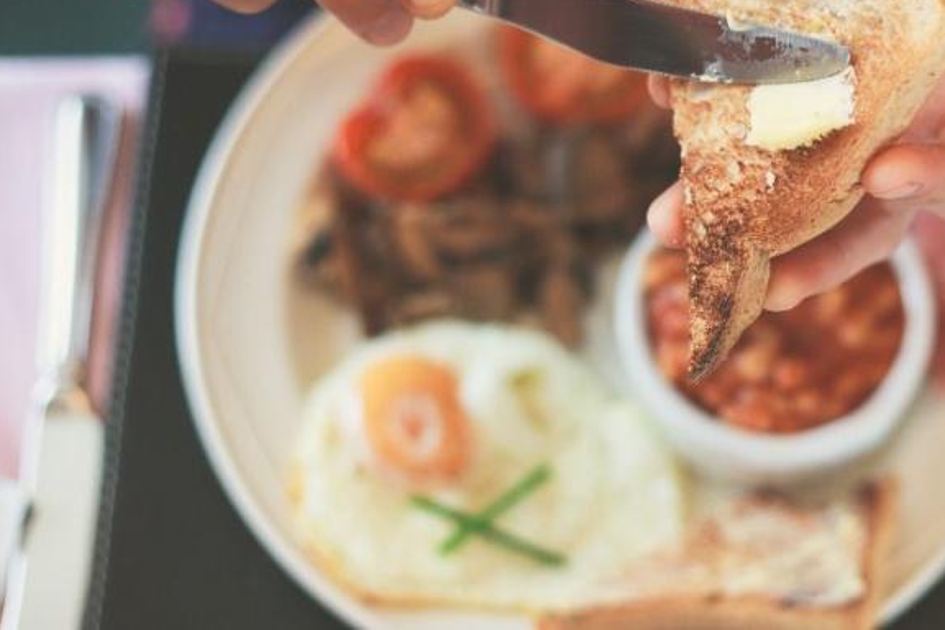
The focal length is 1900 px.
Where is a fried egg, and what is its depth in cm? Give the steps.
Pixel: (471, 460)
Edge pixels: (294, 453), (681, 493)
Size in the image = √((681 − 294)² + (493 − 453)²) = 389 px
Physical size ≈ 11.1 cm
Depth = focal length × physical size / size in the image = 1900 × 11.1 / 389 = 54.2 cm
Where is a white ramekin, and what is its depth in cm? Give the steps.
Pixel: (775, 447)
Edge pixels: (630, 391), (922, 388)
Size in the image = √((922 − 630)² + (391 − 388)²) = 292 px
Physical size ≈ 8.2 cm
Depth = focal length × physical size / size in the image = 1900 × 8.2 / 292 = 53.4 cm
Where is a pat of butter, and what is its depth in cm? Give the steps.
Pixel: (799, 112)
Edge pixels: (748, 128), (852, 94)
Size in the image = √((852 − 748)² + (128 − 94)²) = 109 px
Physical size ≈ 2.5 cm
Depth = focal length × physical size / size in the image = 1900 × 2.5 / 109 = 43.6 cm
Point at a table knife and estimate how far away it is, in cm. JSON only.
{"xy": [643, 27], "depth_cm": 44.0}
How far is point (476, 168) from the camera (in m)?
0.59
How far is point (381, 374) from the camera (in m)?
0.54
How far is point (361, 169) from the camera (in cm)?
57.5
